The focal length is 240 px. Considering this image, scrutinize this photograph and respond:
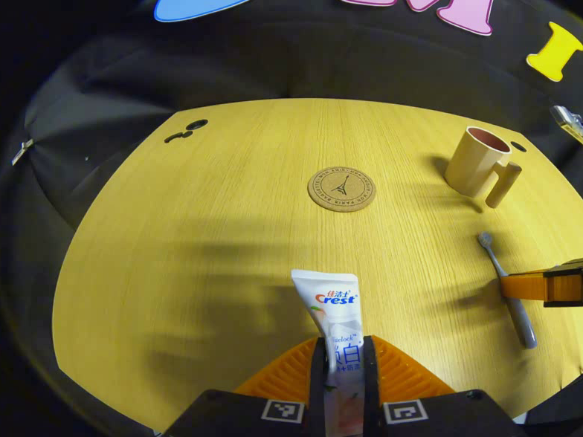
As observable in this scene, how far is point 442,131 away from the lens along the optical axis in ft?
1.44

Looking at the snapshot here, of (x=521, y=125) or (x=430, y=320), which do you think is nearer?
(x=430, y=320)

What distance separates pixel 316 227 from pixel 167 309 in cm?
20.4

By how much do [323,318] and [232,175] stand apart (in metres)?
0.29

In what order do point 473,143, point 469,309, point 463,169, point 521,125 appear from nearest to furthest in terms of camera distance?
1. point 469,309
2. point 473,143
3. point 463,169
4. point 521,125

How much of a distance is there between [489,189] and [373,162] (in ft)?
0.71

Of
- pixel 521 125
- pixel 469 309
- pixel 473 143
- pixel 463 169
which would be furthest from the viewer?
pixel 521 125

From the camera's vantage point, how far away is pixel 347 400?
83 mm

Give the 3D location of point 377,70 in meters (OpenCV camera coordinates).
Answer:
(0.171, -0.402, 0.431)

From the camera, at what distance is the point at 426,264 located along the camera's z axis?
229mm

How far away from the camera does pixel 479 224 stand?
26.1cm

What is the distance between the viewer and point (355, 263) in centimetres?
24.1

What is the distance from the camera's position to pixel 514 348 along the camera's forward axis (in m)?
0.13

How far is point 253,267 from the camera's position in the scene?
248 millimetres

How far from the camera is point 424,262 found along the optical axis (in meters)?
0.23

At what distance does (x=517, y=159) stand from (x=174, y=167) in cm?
75.3

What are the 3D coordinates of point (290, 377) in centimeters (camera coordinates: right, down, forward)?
(-0.5, 8.2, 8.6)

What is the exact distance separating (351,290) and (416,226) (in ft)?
0.62

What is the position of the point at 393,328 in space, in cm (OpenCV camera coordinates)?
(9.1, 11.8, 18.6)

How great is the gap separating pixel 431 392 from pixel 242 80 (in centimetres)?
67.6

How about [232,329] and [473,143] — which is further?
[473,143]

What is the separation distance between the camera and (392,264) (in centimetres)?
23.5
